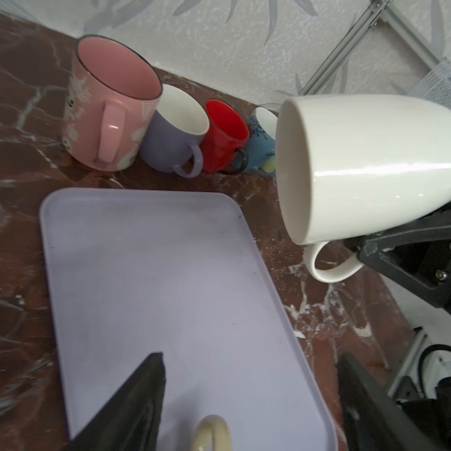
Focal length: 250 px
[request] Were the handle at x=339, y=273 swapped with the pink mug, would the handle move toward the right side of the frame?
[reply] No.
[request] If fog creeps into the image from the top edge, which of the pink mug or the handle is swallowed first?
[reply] The pink mug.
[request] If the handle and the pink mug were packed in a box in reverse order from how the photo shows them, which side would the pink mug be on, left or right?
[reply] Right.
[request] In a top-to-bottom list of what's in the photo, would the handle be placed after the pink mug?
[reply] Yes.
